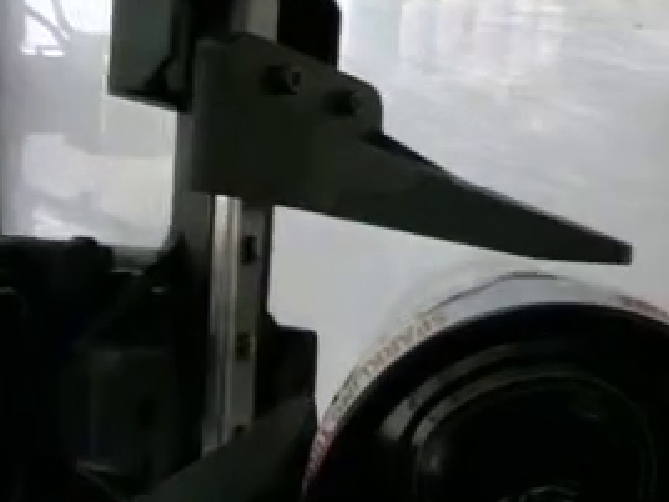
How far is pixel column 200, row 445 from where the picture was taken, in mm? 178 mm
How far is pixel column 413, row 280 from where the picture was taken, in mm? 340 mm
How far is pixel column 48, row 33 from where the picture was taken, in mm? 550 mm
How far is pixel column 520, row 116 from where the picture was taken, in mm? 295 mm
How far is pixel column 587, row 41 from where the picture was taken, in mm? 271 mm
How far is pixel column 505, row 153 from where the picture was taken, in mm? 302 mm
